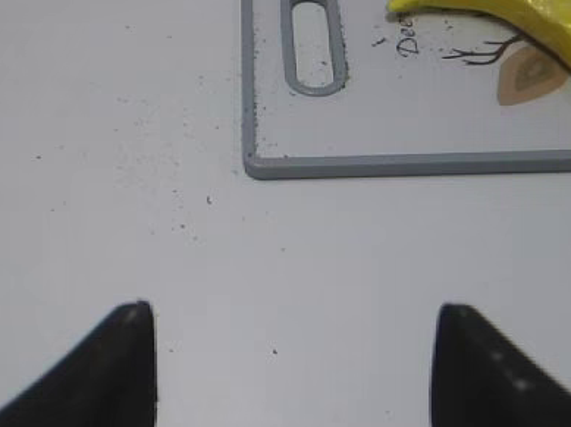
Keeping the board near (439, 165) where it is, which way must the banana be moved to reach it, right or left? left
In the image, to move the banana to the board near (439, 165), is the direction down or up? down
